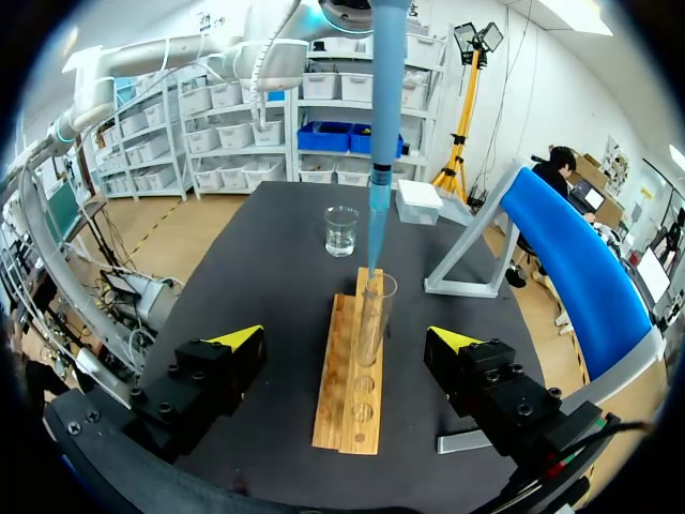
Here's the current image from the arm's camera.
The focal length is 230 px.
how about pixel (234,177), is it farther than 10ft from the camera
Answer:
no
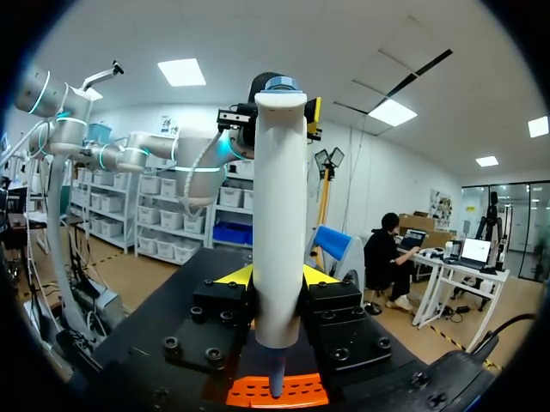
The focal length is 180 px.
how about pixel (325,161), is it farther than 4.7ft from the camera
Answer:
yes
